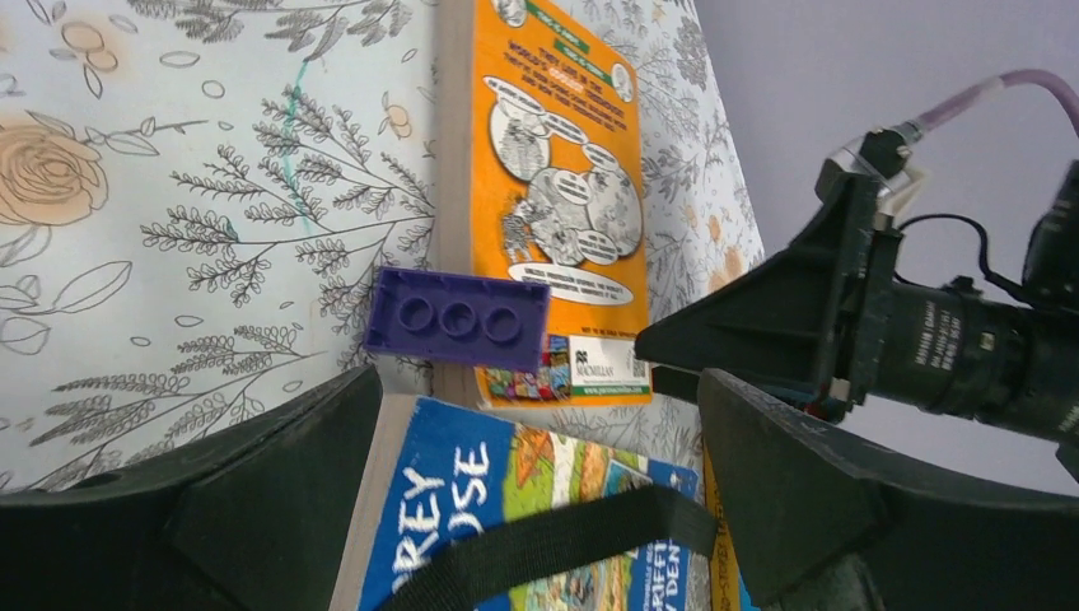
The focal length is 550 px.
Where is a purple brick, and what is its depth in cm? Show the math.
Position in the image: (456, 318)
Edges: (371, 310), (545, 329)
Size in the image = sqrt((545 - 371)^2 + (329 - 310)^2) = 175 px
Physical size: about 6.4 cm
Depth = focal length * physical size / size in the image = 550 * 6.4 / 175 = 20.1 cm
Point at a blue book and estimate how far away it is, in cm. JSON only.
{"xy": [509, 497], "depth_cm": 20.8}
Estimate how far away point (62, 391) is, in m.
0.139
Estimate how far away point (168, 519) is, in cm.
6.6
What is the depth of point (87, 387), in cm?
14.2
